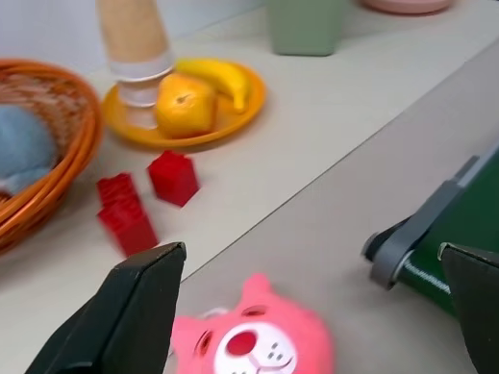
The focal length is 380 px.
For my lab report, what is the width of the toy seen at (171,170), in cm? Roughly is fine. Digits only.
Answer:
4
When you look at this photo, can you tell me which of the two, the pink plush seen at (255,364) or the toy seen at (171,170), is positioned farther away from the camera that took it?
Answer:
toy
